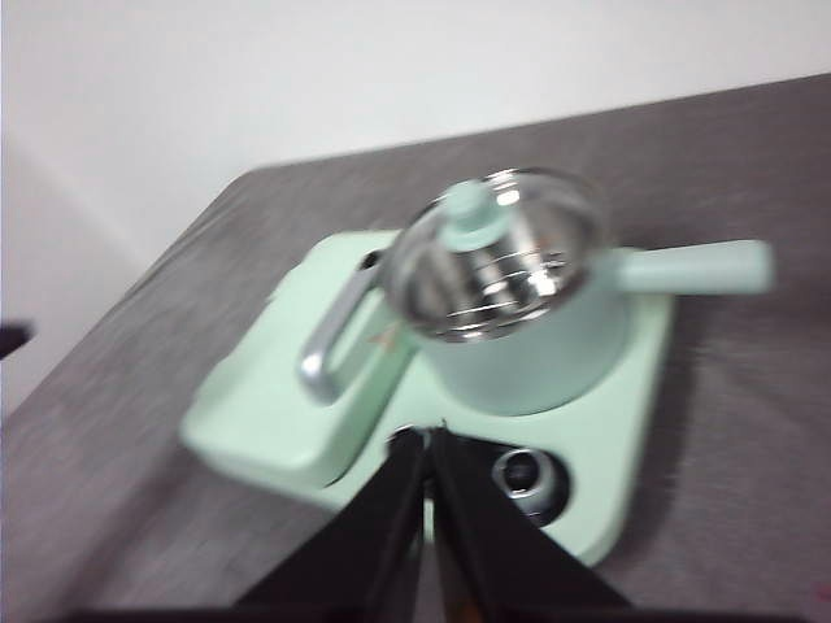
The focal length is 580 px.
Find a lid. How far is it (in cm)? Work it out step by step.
Position in the image: (500, 249)
Endpoints: (412, 325), (581, 180)
Size in pixels = √((581 - 412)² + (325 - 180)²) = 223 px
Actual size ≈ 14.9 cm
Depth = focal length × actual size / size in pixels = 580 × 14.9 / 223 = 38.8 cm
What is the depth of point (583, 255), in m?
0.343
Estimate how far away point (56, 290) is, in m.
1.403
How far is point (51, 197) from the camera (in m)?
1.376
